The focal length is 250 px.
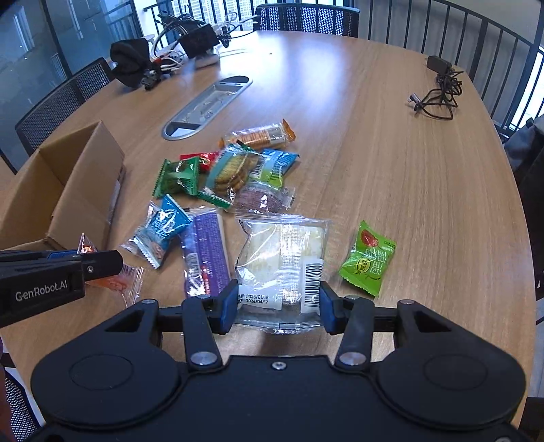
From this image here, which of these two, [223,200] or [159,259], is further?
[223,200]

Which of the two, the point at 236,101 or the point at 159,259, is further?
the point at 236,101

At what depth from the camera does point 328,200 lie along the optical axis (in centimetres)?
29.0

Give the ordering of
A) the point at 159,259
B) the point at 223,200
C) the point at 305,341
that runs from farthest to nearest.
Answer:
the point at 223,200
the point at 159,259
the point at 305,341

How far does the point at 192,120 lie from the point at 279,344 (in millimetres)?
393

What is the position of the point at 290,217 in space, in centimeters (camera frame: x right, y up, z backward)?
(0.8, 0.5, -16.2)

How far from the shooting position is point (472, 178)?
0.297 m

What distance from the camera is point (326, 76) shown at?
48.1cm

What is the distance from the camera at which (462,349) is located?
50 millimetres

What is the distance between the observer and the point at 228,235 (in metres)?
0.271

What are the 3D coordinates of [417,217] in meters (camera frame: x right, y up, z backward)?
(0.164, 0.009, -0.267)

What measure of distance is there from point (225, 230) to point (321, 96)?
0.322 metres

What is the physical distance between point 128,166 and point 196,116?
15.4cm

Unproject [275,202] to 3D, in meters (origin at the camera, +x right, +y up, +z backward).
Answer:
(-0.003, 0.024, -0.270)

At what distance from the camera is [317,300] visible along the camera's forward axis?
5.18 inches

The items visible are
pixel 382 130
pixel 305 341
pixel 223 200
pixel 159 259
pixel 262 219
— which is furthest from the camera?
pixel 382 130

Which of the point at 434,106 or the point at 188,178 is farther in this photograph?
the point at 434,106

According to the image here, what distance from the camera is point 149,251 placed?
24.8 centimetres

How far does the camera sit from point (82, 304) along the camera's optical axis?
0.228m

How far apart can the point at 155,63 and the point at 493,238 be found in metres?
0.799

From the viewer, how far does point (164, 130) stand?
40.5 centimetres

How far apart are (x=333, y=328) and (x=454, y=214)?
0.881ft

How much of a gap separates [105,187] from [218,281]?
206 mm
